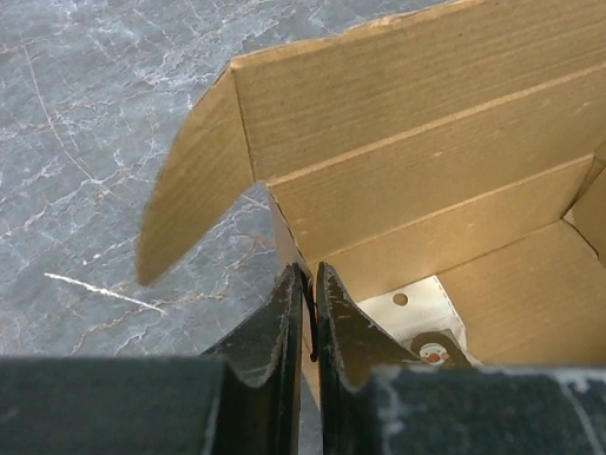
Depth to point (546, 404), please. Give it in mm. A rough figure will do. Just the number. 31
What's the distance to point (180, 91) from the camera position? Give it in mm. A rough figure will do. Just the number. 292
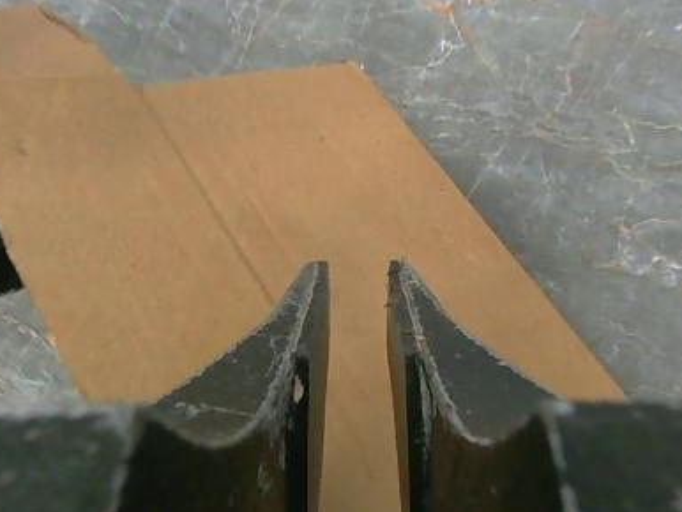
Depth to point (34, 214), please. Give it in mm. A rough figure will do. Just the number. 159
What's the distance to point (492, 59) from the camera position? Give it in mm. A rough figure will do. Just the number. 296
